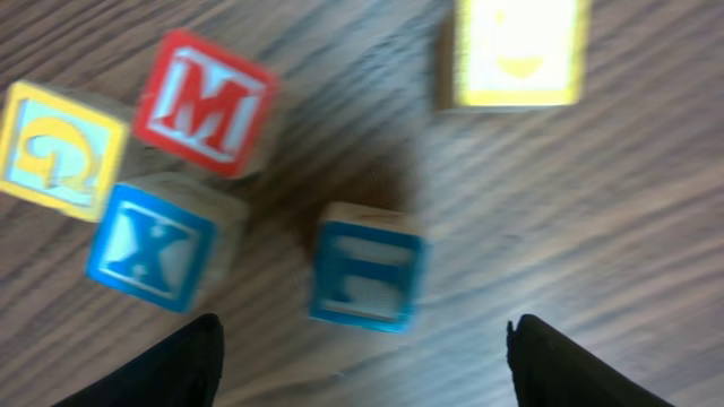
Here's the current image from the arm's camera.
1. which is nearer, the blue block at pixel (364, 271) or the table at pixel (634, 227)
That's the blue block.
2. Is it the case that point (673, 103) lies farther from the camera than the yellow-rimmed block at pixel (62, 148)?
Yes.
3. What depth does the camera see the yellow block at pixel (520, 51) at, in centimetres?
Somewhere near 9.5 cm.
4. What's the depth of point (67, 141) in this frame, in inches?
Roughly 3.8 in.
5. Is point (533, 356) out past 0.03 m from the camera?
Yes.
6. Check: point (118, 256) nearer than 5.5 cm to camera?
No.
